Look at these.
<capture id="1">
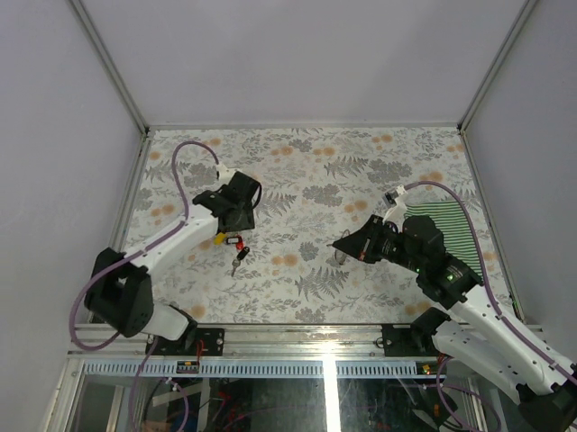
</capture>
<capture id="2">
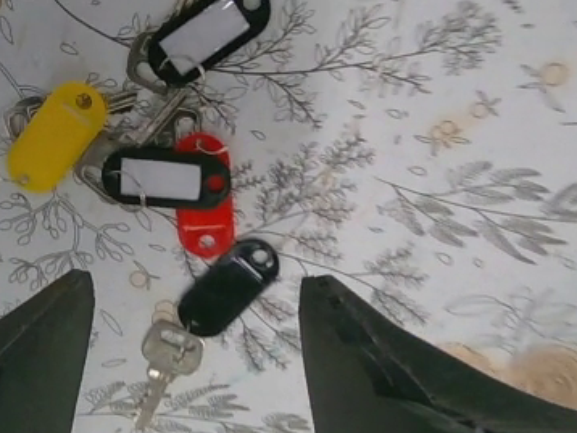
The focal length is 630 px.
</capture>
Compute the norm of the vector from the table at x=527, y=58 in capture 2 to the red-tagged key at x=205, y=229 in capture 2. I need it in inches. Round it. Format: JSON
{"estimate_in": 5}
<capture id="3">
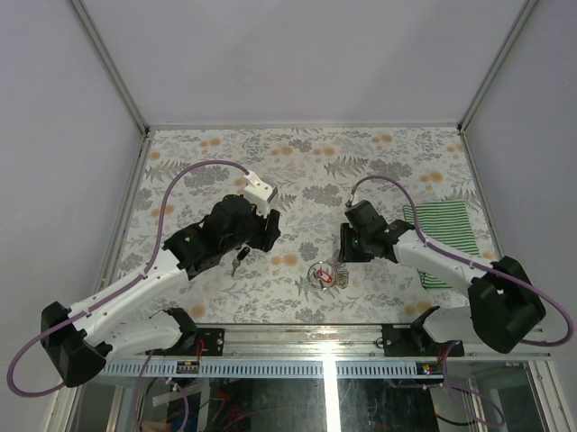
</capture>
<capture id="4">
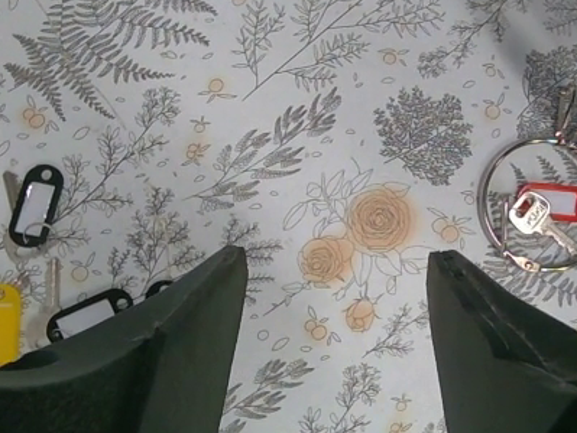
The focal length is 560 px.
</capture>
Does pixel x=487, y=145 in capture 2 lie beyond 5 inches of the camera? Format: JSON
{"estimate": true}
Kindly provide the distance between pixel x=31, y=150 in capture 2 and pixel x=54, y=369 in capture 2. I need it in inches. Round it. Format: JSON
{"estimate_in": 5}
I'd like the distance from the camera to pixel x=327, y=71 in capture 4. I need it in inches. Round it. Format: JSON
{"estimate_in": 13}
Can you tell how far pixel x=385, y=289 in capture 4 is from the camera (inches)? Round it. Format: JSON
{"estimate_in": 13}
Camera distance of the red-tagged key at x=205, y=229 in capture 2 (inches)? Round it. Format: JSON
{"estimate_in": 9}
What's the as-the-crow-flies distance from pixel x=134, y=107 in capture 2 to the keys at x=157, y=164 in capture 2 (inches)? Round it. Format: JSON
{"estimate_in": 1}
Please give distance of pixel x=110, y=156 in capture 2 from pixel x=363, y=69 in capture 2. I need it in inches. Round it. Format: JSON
{"estimate_in": 4}
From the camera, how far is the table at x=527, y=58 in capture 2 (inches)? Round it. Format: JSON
{"estimate_in": 9}
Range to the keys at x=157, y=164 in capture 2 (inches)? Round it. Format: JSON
{"estimate_in": 9}
